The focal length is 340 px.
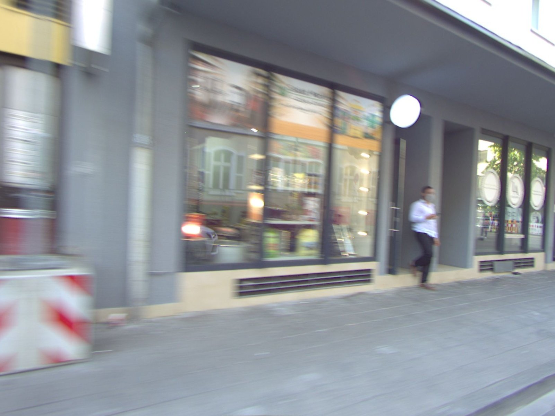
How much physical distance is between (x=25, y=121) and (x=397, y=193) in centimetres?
572

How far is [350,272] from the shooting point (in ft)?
20.1

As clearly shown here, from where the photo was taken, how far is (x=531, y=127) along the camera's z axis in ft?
29.3

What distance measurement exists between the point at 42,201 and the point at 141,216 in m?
0.98

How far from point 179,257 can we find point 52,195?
59.0 inches

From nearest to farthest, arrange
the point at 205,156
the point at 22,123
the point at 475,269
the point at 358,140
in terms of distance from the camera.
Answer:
the point at 22,123 → the point at 358,140 → the point at 475,269 → the point at 205,156

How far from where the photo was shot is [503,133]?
26.8 feet

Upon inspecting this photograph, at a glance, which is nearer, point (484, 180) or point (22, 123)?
point (22, 123)

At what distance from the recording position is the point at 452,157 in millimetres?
7728

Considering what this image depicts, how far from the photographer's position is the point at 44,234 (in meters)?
3.44

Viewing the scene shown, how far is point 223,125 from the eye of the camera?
4.34m

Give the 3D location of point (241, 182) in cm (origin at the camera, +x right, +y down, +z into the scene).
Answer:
(-126, -84, 1184)

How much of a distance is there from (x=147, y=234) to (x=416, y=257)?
4.80m

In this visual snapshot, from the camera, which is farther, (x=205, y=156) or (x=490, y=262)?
(x=205, y=156)

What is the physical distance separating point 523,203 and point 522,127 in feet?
5.99

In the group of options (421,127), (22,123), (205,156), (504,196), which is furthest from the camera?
(205,156)

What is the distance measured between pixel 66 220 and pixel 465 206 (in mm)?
7370

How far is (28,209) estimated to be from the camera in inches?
111

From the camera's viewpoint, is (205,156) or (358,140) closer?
(358,140)

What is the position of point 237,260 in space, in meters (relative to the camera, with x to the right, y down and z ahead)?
(-0.58, 0.73, 4.92)

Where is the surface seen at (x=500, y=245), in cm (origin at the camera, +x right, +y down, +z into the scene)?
(529, 85, 835)

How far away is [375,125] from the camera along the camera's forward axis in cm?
590

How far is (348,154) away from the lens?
659 centimetres
